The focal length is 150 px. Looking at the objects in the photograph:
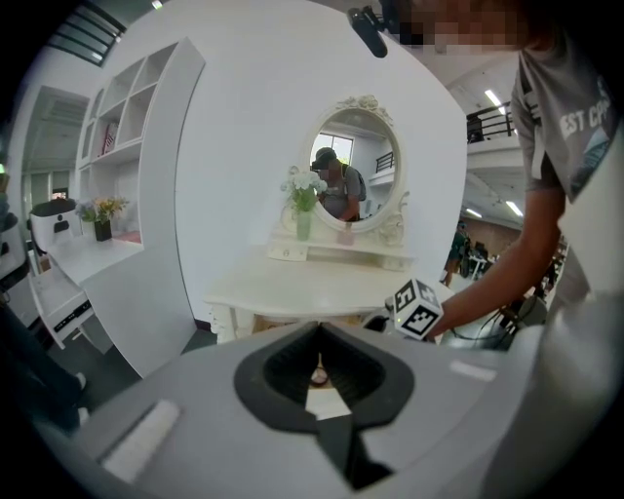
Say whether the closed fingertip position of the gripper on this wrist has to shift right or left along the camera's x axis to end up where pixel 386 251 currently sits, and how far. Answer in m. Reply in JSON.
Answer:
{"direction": "right", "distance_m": 0.346}

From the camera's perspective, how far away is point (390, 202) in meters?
0.71

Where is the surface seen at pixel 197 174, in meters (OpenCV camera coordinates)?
(-0.626, -0.401, 0.617)

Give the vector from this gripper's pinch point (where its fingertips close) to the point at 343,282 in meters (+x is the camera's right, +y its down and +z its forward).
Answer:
(0.099, 0.065, 0.410)

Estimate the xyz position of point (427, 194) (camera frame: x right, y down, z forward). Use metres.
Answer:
(0.666, -0.324, 0.710)

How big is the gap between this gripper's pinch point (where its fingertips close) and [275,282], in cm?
37.4

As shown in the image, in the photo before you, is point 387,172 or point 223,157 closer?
point 223,157

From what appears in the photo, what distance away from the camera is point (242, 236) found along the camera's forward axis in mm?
735

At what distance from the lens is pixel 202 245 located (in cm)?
73.6

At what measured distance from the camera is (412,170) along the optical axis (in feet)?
2.17

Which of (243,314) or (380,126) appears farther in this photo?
(380,126)

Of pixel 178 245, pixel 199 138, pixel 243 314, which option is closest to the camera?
pixel 243 314

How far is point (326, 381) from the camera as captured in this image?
0.28 m

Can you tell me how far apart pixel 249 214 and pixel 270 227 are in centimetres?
12.9

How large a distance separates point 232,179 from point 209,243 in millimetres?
379

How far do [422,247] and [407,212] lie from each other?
0.889 feet

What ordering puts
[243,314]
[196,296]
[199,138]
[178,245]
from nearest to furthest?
[243,314] → [199,138] → [178,245] → [196,296]

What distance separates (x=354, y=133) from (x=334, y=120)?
118mm

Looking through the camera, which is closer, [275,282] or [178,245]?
[275,282]

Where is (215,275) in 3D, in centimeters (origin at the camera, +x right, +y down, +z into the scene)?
(-60.2, 15.9, 79.9)

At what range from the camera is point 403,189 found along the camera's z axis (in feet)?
2.22

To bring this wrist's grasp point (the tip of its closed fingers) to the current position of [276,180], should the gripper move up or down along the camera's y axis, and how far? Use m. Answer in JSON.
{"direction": "up", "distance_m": 0.385}

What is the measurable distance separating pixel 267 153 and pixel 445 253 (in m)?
1.29

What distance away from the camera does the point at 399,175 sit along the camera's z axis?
0.66 metres

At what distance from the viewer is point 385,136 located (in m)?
0.63

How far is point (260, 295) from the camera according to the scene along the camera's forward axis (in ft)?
1.25

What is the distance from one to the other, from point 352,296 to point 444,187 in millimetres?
920
